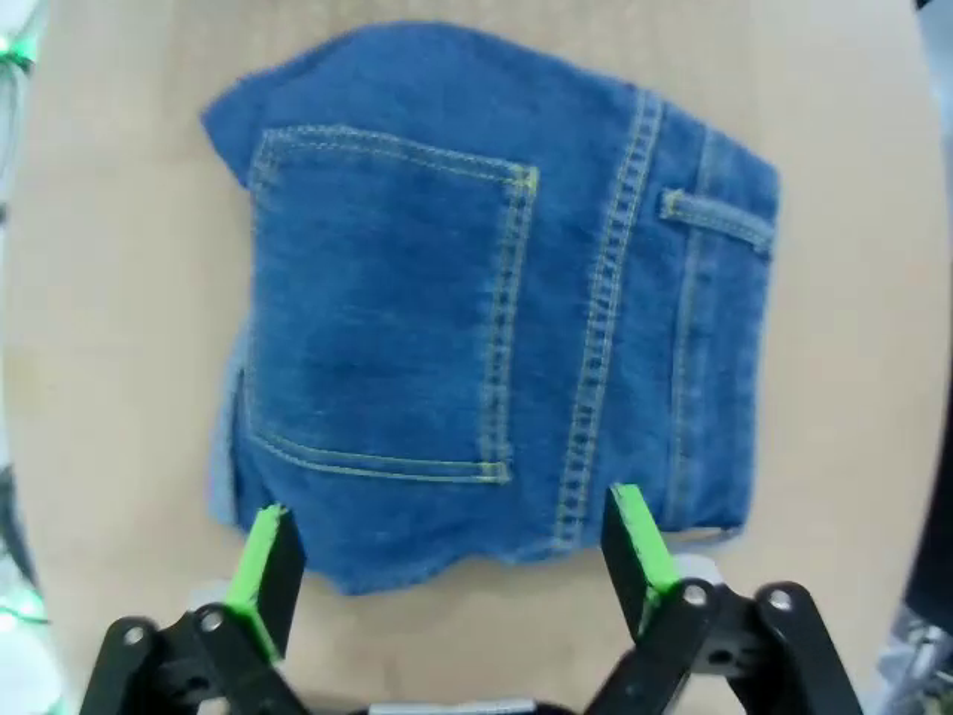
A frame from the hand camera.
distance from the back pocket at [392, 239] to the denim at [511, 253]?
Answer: 4.9 cm.
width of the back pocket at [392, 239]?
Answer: 10.3 cm.
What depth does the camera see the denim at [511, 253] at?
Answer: 21.5 cm.
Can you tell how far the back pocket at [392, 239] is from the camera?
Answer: 19.5 cm.
